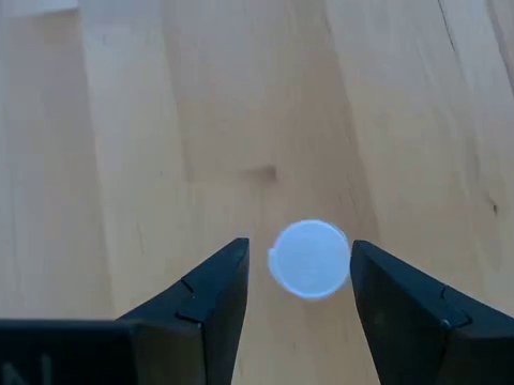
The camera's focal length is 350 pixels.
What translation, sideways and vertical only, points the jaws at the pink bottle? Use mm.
right: 4, down: 6
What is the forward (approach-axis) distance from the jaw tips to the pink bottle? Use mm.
9
